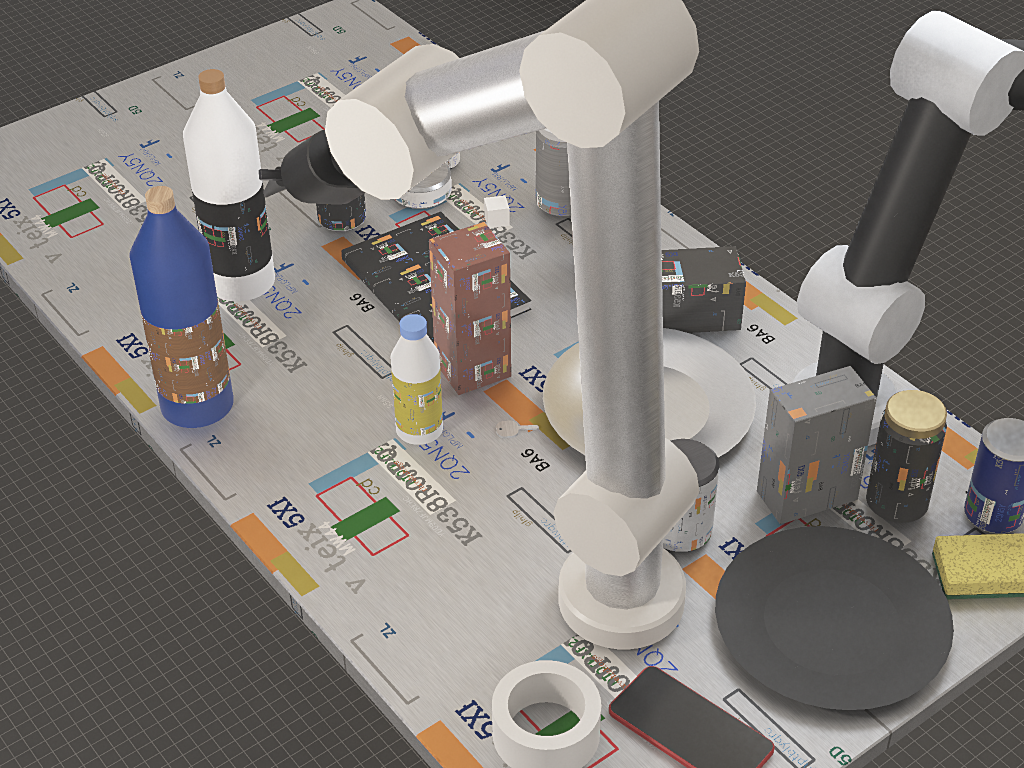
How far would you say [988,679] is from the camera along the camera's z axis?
8.864 feet

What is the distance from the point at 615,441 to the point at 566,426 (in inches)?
15.24

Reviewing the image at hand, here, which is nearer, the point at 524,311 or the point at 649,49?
the point at 649,49

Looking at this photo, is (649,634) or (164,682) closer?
(649,634)

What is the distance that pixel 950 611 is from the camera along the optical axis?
5.911 feet

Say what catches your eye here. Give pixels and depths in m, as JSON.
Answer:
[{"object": "plate", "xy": [834, 618], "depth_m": 1.811}]

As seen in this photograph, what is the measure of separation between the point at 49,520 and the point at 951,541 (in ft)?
5.55

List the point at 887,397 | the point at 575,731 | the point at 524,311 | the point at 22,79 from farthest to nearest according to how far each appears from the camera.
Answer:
the point at 22,79 > the point at 524,311 > the point at 887,397 > the point at 575,731

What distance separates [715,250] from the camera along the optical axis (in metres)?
2.15

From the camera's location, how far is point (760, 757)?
5.508ft

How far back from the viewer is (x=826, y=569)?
186.1 cm

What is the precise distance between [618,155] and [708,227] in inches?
85.36

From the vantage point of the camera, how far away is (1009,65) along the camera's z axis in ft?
5.77

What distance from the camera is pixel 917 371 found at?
3.23 meters

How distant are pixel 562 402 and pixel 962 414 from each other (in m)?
1.34

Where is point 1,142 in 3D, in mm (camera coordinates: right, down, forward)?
(-736, -348, 2472)

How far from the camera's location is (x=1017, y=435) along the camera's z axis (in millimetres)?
1843

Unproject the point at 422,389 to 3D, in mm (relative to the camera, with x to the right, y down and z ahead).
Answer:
(-102, 6, 1954)
